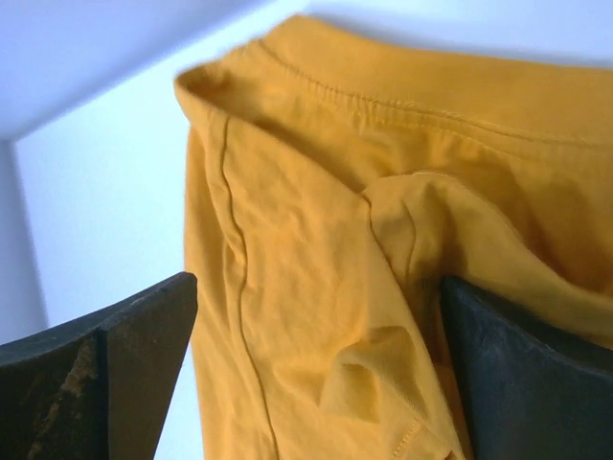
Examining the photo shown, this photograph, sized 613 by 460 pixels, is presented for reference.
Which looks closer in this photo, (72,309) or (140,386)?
(140,386)

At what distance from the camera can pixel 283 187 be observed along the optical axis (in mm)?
175

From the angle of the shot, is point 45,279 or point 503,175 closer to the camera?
point 503,175

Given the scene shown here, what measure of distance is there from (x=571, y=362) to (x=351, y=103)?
119 millimetres

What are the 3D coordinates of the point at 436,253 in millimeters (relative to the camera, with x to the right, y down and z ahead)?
(42, 8, 130)

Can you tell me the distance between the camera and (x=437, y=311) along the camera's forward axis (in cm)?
13.6

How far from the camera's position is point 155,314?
115 millimetres

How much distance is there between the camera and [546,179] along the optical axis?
0.386 feet

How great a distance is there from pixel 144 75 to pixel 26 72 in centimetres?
12.5

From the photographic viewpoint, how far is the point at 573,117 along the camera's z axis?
0.113 meters

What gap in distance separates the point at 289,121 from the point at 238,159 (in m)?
0.029

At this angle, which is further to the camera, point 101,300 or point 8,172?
point 8,172

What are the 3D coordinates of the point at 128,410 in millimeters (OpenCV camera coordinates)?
(-42, 43, 101)

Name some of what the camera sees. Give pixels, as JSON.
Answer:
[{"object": "hemmed cloth", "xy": [304, 287]}]

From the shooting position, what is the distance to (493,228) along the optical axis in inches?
4.62

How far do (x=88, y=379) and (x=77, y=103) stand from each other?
37.0 cm

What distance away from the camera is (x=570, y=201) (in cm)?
11.5

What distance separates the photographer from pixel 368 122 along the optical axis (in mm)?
155
